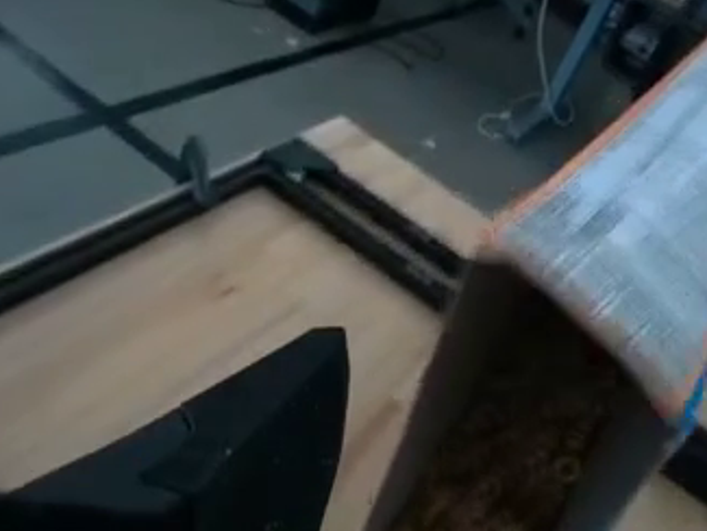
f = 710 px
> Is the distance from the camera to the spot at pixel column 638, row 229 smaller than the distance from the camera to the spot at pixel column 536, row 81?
Yes
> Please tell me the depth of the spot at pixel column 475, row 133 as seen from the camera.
282.9 cm, roughly.
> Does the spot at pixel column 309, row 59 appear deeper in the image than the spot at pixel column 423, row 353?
Yes
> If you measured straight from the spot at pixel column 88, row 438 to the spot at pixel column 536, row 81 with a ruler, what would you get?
I'd say 328.6 cm.
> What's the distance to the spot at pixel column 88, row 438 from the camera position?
50.7 cm or so.
